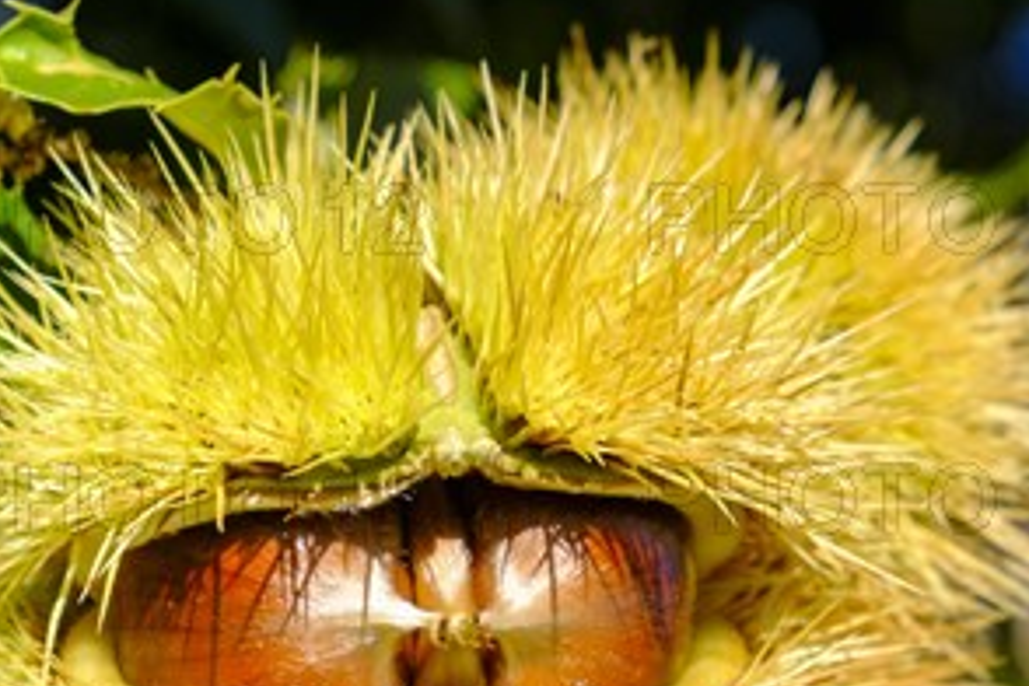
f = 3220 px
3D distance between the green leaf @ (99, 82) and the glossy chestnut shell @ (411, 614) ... 45 mm
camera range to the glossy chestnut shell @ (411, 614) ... 216 mm
